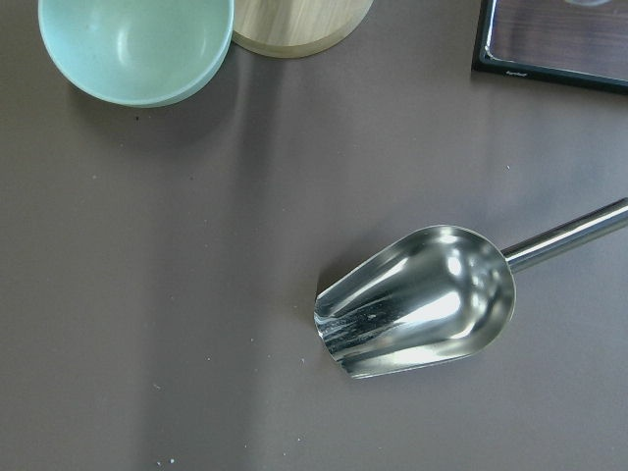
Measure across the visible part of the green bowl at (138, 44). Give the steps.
Actual size ~ 12.1 cm
Opposite edges: (48, 53), (226, 53)
Size in pixels = 226 - 48 = 178 px
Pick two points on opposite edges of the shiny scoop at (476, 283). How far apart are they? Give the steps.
Actual size ~ 8.6 cm
Opposite edges: (463, 227), (490, 341)
Size in pixels = sqrt((490 - 463)**2 + (341 - 227)**2) = 117 px
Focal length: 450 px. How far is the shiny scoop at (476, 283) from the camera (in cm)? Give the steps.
Depth = focal length * actual size / size in pixels = 450 * 8.6 / 117 = 33.1 cm
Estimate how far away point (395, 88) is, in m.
0.36
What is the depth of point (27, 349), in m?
0.36
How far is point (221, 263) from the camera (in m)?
0.36
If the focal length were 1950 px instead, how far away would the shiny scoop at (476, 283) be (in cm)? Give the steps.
Depth = focal length * actual size / size in pixels = 1950 * 8.6 / 117 = 143.3 cm
